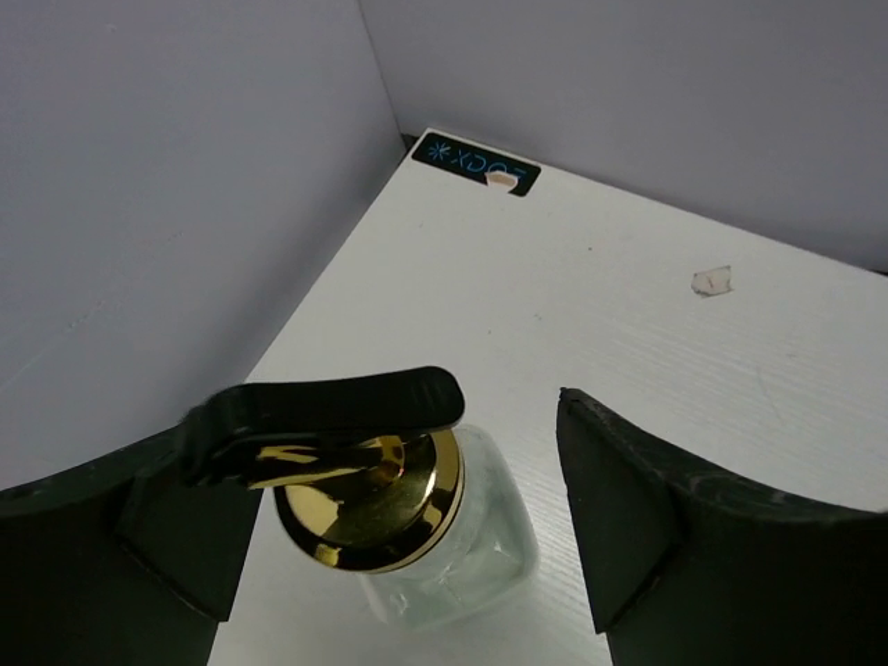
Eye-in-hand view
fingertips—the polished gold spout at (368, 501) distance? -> Roughly 54 millimetres
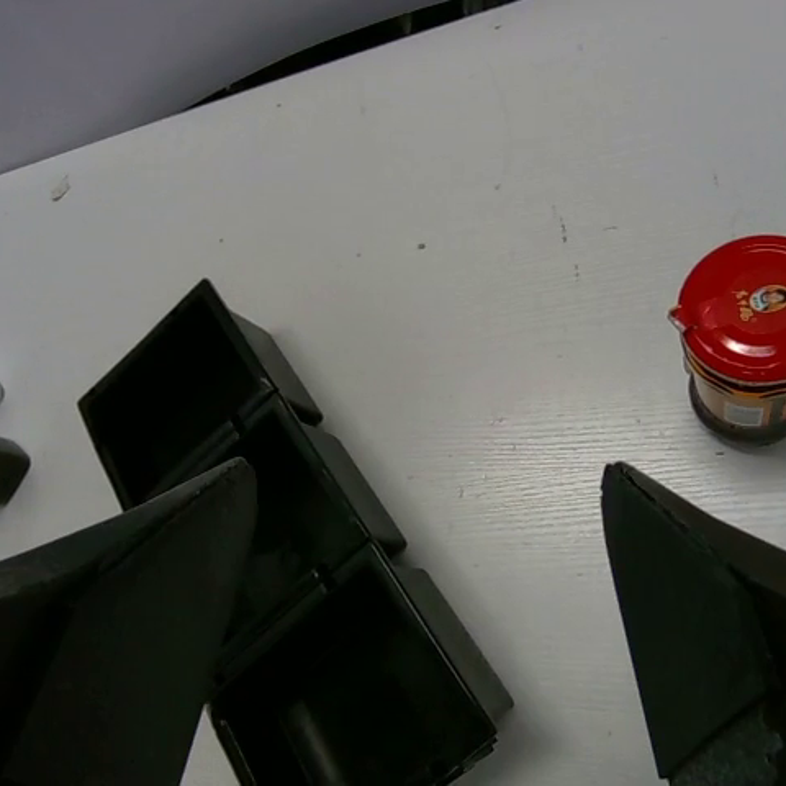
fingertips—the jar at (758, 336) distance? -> Roughly 175 millimetres
